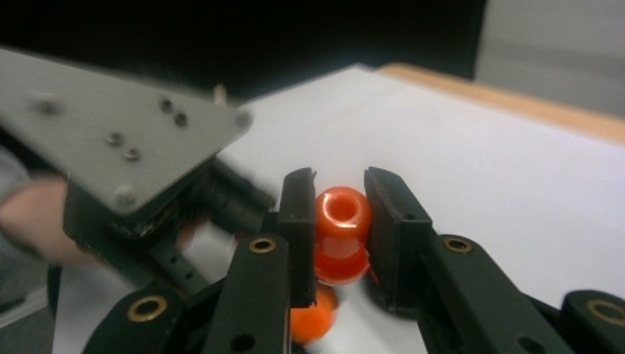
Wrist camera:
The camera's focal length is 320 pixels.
Find the distance between the small orange bottle seen at <341, 232> and the surface at <196, 191>. Roughly is fine.
About 9 cm.
How far does the camera sit from the small orange bottle seen at <341, 232>? Roughly is fine.
Depth: 8 cm.
In this image, is the surface at <19, 229> over 40 cm away from the camera?
no
